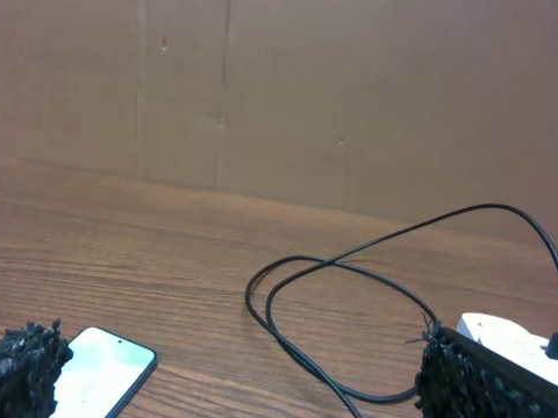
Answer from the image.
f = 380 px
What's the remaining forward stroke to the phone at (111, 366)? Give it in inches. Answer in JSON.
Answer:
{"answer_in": 5.7}
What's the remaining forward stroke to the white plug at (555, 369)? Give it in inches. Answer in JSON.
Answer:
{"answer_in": 5.0}
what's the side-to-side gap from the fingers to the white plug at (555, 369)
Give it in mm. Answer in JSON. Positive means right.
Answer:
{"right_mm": 223}
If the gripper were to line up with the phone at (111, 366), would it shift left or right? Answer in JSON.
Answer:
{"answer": "left"}
